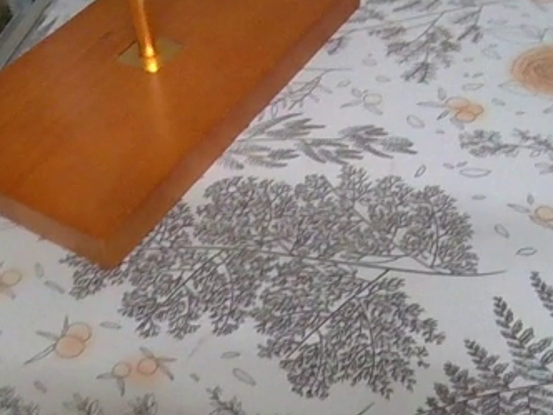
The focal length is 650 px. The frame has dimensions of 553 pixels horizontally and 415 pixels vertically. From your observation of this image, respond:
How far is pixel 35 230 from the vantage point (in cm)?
25.8

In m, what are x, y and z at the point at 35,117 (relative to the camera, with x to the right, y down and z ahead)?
(-0.108, -0.041, 0.287)

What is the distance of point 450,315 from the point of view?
0.226 metres

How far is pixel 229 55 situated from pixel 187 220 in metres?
0.093

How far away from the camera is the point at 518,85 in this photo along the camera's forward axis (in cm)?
31.4

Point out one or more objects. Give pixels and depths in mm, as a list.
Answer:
- orange-brown board [232,27]: 330 mm

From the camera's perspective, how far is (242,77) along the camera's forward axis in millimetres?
302

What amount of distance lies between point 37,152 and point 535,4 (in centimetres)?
26.3

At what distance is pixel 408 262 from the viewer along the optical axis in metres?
0.243

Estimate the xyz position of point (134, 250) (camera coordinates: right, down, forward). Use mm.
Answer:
(-56, 17, 252)

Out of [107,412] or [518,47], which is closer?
[107,412]

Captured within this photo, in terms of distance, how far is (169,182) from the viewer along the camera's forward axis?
0.262 metres

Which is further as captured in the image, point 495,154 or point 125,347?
point 495,154

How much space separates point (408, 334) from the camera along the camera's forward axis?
0.726 ft

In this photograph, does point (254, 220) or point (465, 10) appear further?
point (465, 10)

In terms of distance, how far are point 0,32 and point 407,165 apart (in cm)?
33.9

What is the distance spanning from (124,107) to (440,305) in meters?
0.159

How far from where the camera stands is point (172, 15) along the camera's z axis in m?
0.341
